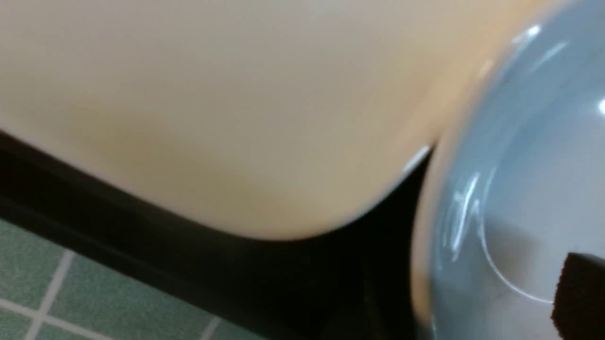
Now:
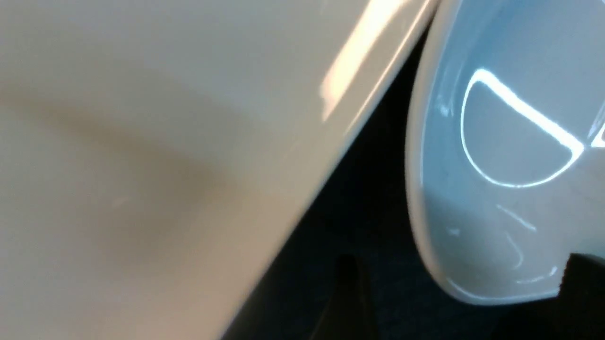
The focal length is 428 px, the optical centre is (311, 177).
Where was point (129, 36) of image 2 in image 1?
out of view
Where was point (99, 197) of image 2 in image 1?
out of view
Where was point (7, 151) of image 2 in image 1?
out of view
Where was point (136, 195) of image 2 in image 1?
out of view
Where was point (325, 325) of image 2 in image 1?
on the gripper
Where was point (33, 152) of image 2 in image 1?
out of view
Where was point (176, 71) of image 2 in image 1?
out of view
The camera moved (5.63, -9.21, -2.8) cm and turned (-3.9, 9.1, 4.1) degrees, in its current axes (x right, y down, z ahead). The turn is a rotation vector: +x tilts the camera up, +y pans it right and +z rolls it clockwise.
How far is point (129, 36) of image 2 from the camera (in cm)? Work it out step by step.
In image 1: out of view, so can't triangulate
Depth by eye ≈ 10.6 cm
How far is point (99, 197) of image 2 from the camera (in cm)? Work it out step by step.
In image 1: out of view, so can't triangulate
Depth by eye ≈ 11.7 cm
